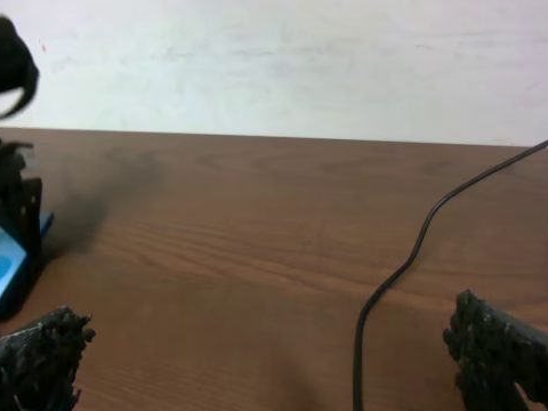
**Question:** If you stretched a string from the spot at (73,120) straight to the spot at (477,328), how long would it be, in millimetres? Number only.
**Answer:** 840

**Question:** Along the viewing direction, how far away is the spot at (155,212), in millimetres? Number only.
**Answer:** 464

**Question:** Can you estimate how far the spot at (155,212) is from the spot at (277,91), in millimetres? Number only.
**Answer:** 285

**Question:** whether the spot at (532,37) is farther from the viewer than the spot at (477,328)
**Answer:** yep

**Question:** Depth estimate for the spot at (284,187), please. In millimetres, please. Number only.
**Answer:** 496

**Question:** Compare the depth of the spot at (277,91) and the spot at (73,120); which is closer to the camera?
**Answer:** spot at (277,91)

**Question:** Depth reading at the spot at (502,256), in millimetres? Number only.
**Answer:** 357

